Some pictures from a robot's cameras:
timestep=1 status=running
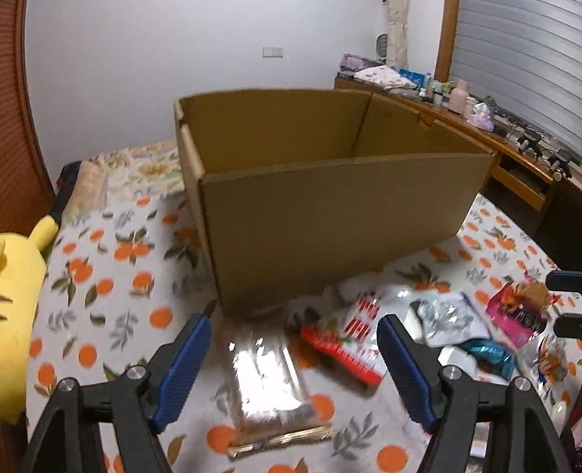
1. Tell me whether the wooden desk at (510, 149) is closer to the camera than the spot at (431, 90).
Yes.
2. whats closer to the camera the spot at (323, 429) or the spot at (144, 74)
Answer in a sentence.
Comparing the spot at (323, 429) with the spot at (144, 74), the nearer to the camera is the spot at (323, 429).
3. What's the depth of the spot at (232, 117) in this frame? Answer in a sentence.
Along the camera's viewing axis, the spot at (232, 117) is 12.5 inches out.
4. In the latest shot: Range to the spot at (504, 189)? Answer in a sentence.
The camera is separated from the spot at (504, 189) by 46.6 inches.
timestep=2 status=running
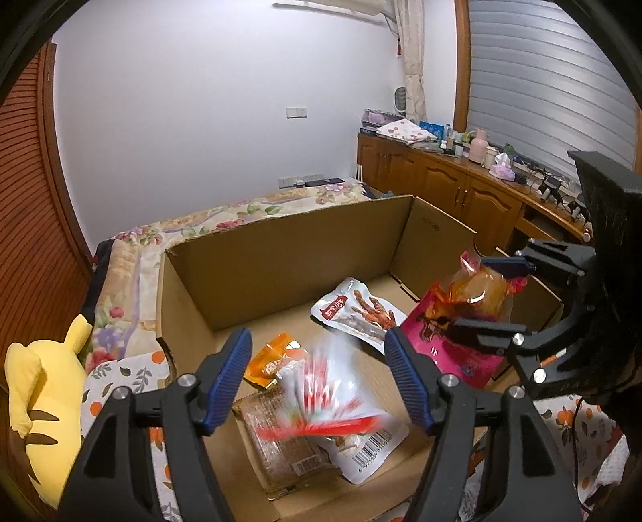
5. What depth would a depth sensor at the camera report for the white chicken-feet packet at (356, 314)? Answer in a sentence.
The image puts the white chicken-feet packet at (356, 314) at a depth of 11.1 inches.
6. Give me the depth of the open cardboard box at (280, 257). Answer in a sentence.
In this image, the depth of the open cardboard box at (280, 257) is roughly 10.3 inches.
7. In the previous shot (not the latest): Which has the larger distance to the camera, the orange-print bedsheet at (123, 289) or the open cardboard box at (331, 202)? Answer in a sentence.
Of the orange-print bedsheet at (123, 289) and the open cardboard box at (331, 202), the more remote from the camera is the orange-print bedsheet.
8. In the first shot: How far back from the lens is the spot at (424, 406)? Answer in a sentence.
From where the picture was taken, the spot at (424, 406) is about 2.4 inches away.
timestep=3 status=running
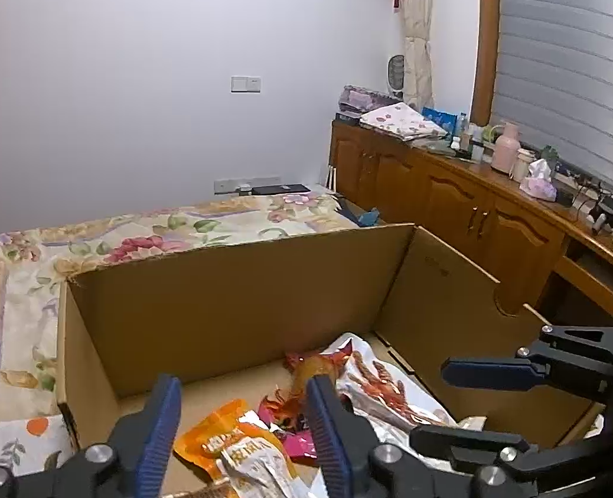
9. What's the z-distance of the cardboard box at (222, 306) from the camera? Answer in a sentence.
The cardboard box at (222, 306) has a depth from the camera of 10.5 inches.
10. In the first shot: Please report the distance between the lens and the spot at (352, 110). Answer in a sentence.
From where the picture was taken, the spot at (352, 110) is about 15.2 inches away.
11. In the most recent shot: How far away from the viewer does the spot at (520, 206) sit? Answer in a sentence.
The spot at (520, 206) sits 48.2 inches from the camera.
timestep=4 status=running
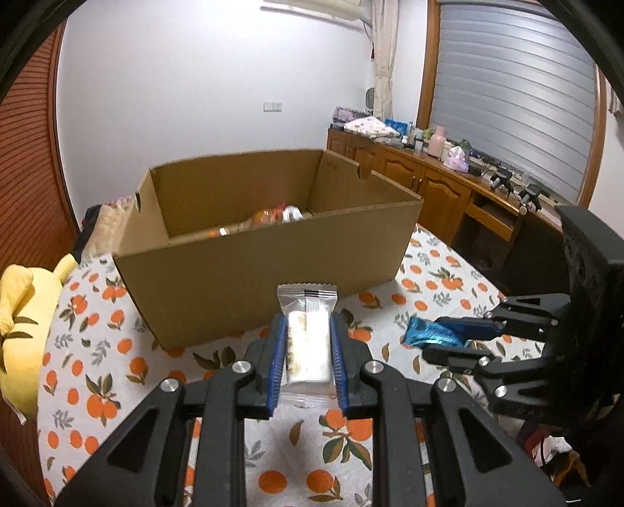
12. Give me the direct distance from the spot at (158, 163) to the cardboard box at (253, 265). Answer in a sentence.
Taking depth into account, the spot at (158, 163) and the cardboard box at (253, 265) are 78.2 inches apart.
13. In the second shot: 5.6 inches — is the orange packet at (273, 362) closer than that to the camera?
No.
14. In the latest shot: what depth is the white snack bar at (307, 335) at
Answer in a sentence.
The scene depth at the white snack bar at (307, 335) is 4.4 inches.
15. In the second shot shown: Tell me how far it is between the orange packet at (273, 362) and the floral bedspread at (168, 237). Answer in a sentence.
The distance from the orange packet at (273, 362) to the floral bedspread at (168, 237) is 38.4 inches.
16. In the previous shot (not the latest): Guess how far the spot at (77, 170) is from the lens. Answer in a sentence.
The camera sees the spot at (77, 170) at a depth of 61.4 inches.
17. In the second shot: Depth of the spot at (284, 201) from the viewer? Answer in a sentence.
Looking through the camera, the spot at (284, 201) is about 48.5 inches away.
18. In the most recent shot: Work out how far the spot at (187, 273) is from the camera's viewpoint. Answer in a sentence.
From the look of it, the spot at (187, 273) is 6.2 inches from the camera.
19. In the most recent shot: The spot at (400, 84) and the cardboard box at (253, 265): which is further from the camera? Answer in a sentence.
Of the spot at (400, 84) and the cardboard box at (253, 265), the one farther from the camera is the spot at (400, 84).
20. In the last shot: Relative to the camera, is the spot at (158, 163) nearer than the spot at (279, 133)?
Yes.
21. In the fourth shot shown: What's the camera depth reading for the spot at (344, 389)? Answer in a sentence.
Seen from the camera, the spot at (344, 389) lies at a depth of 2.9 inches.
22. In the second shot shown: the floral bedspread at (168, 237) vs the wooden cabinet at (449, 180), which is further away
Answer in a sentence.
Depth comparison of the floral bedspread at (168, 237) and the wooden cabinet at (449, 180): the farther is the wooden cabinet.
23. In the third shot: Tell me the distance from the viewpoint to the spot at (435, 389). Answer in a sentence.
The spot at (435, 389) has a depth from the camera of 12.1 inches.
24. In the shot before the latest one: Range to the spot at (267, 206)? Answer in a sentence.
The camera sees the spot at (267, 206) at a depth of 53.4 inches.
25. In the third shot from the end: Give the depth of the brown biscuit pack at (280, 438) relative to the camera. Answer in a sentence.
Along the camera's viewing axis, the brown biscuit pack at (280, 438) is 6.2 inches out.
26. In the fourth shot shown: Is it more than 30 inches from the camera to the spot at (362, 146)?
Yes.
